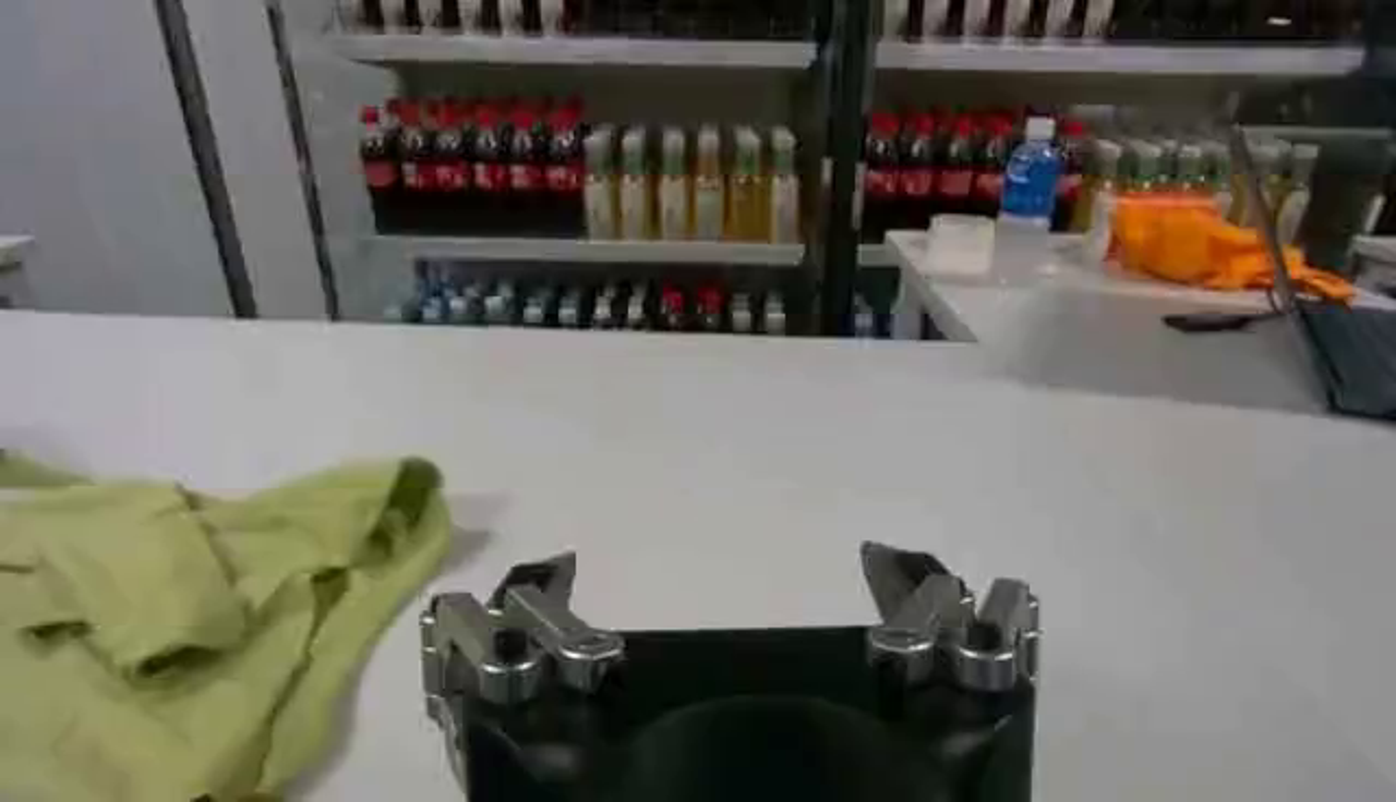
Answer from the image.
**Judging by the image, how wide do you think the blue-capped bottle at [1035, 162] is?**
6.5 cm

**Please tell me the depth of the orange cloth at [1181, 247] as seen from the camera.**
95.2 cm

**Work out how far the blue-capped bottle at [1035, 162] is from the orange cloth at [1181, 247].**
25.5 cm

